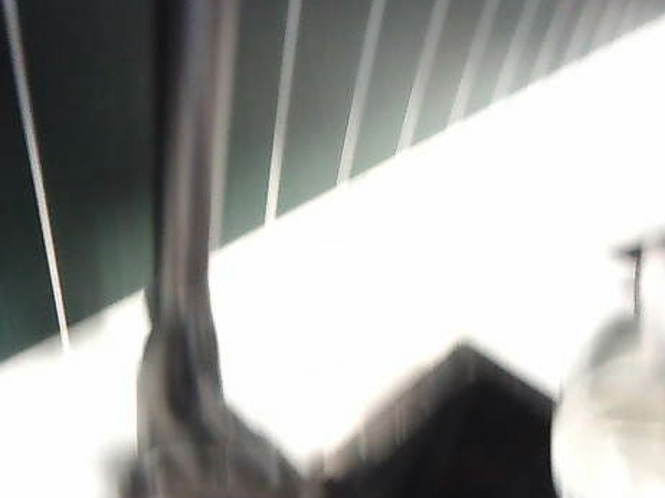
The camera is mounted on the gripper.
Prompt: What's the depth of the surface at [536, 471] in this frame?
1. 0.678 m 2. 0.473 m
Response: 2

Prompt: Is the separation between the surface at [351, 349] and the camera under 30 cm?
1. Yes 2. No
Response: 2

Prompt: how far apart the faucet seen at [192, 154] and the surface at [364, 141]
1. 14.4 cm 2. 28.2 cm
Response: 2

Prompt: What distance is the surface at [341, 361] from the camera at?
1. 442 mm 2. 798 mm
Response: 1

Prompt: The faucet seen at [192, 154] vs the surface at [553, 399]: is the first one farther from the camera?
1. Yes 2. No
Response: 2

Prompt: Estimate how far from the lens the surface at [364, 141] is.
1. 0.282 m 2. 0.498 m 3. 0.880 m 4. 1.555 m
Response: 2

